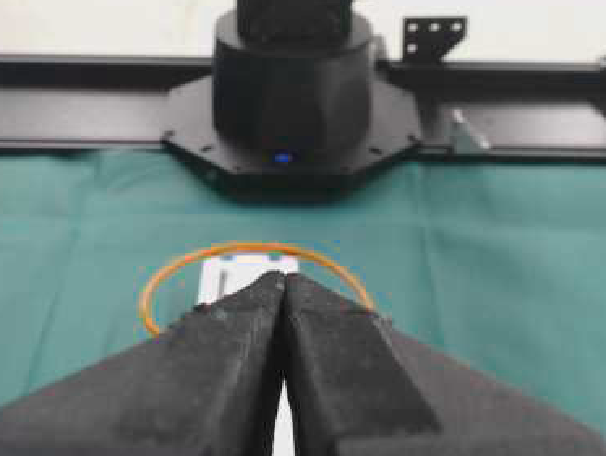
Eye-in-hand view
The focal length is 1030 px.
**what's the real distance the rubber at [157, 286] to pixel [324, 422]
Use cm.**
59.2 cm

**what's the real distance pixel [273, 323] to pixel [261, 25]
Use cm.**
63.5 cm

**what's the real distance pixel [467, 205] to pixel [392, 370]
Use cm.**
69.5 cm

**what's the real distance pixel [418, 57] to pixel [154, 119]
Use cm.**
24.7 cm

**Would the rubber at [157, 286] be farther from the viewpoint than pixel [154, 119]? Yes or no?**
no

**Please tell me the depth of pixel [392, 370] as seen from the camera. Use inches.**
3.2 in

